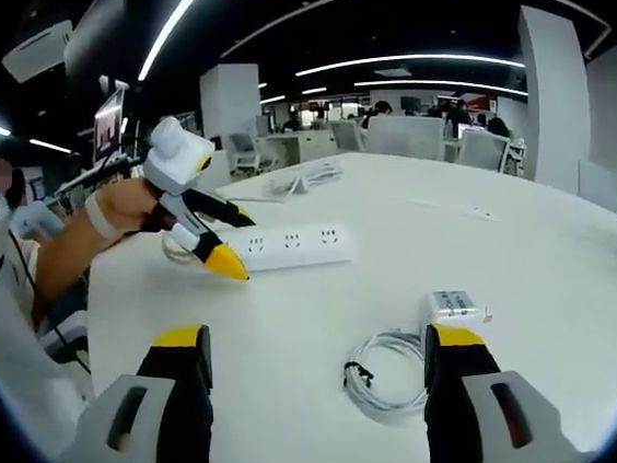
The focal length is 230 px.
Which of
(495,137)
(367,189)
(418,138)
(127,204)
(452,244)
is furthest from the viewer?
(495,137)

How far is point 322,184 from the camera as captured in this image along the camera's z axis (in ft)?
1.95

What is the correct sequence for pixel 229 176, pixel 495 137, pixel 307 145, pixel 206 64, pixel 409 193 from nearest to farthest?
pixel 409 193, pixel 495 137, pixel 229 176, pixel 307 145, pixel 206 64

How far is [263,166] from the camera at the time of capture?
320.1cm

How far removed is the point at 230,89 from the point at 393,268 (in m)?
5.12

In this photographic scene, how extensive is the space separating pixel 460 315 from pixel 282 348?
0.14 meters

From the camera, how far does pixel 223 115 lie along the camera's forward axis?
4068mm

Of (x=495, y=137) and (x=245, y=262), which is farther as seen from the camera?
(x=495, y=137)

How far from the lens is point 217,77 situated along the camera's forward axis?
3.75m

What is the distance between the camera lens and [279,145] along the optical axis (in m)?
3.32

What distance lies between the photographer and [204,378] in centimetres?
7.4

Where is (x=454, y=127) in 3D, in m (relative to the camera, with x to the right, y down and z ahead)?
(1.695, -1.220, 2.107)

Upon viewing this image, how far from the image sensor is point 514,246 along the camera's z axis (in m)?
0.24

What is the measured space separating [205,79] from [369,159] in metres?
5.06

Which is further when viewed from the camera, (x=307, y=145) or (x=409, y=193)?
(x=307, y=145)

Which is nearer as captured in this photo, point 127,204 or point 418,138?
point 127,204

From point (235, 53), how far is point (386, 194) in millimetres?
4936

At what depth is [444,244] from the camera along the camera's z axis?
0.912 feet

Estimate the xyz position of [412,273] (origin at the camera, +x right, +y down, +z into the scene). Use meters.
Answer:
(0.116, 0.047, 0.237)

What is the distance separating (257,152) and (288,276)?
121.06 inches

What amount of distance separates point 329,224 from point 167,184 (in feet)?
0.66

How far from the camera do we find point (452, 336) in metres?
0.08

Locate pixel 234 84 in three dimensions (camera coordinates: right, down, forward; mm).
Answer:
(-1602, -3102, 4016)
